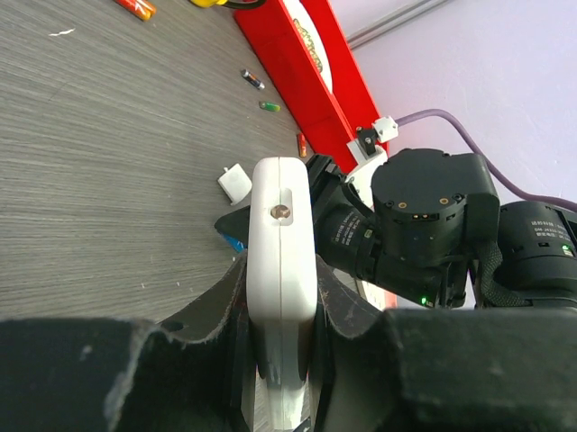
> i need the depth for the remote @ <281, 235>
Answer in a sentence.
In this image, the depth of the remote @ <281, 235> is roughly 96 millimetres.
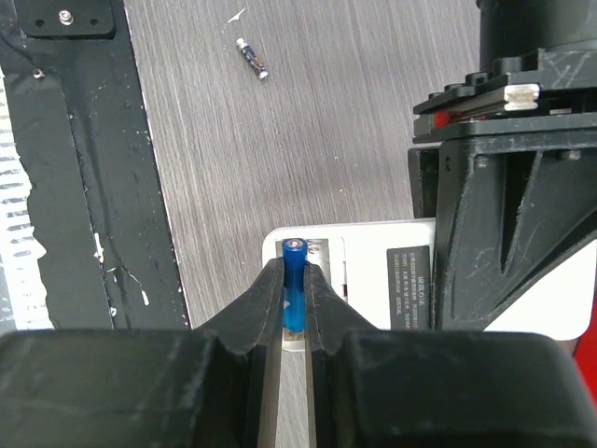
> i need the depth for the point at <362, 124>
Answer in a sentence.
In this image, the depth of the point at <362, 124> is roughly 388 millimetres.
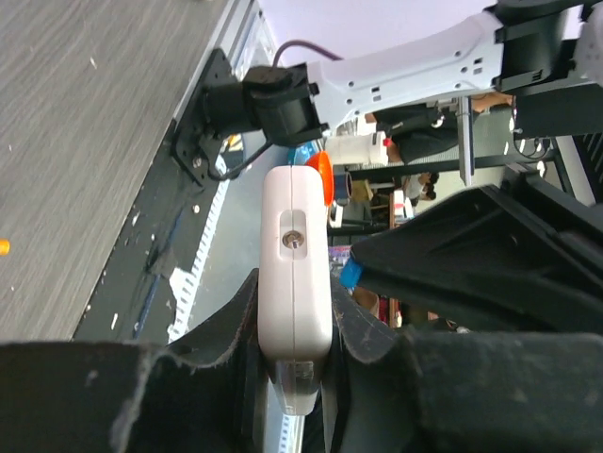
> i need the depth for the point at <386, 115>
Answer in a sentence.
In this image, the depth of the point at <386, 115> is roughly 1481 millimetres.
